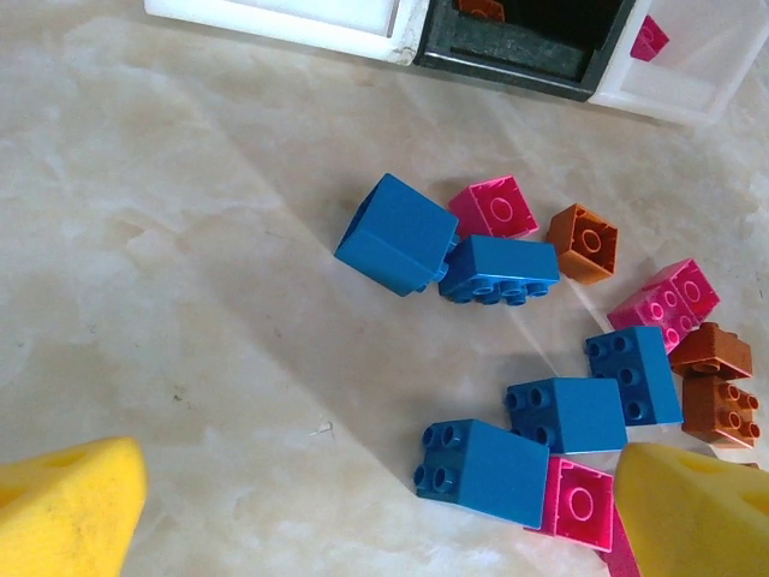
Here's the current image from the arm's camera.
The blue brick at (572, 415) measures 3.1 cm across.
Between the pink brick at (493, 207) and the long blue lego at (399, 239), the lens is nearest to the long blue lego.
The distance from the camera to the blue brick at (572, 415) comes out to 20.0 cm.
